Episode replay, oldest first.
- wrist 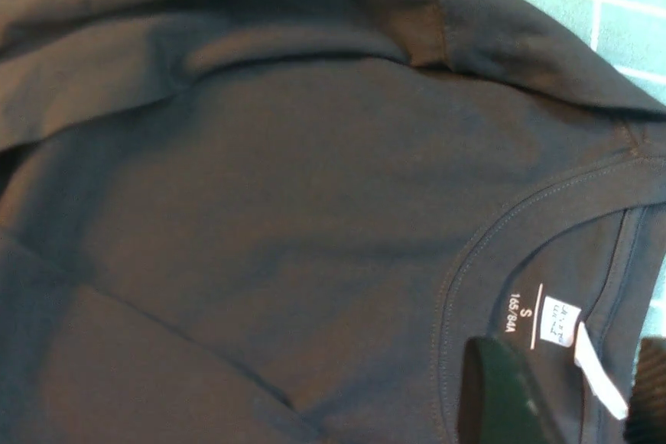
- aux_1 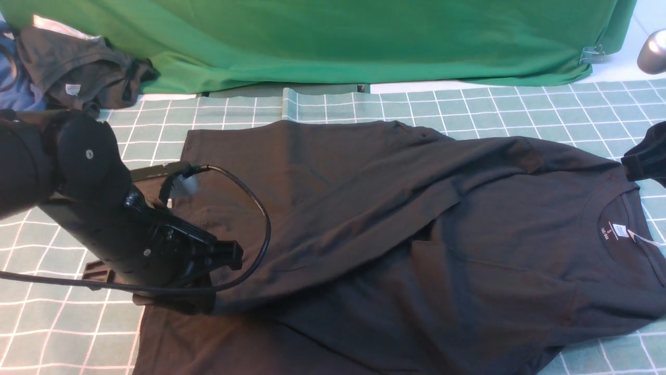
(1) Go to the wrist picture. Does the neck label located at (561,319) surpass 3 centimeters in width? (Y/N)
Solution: N
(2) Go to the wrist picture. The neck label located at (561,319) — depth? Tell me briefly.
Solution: Along the camera's viewing axis, the neck label located at (561,319) is 32.6 centimeters out.
